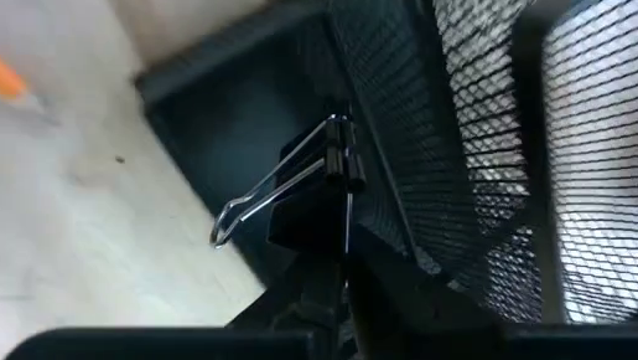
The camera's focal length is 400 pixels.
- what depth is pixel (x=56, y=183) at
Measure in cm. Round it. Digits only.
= 12
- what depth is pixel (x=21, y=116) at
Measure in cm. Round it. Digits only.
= 11
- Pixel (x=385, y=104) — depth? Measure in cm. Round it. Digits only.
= 17
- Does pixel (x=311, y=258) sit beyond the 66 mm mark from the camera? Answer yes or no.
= yes
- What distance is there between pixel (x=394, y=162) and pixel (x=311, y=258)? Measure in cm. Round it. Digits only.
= 11
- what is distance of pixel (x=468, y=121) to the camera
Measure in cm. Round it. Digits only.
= 19
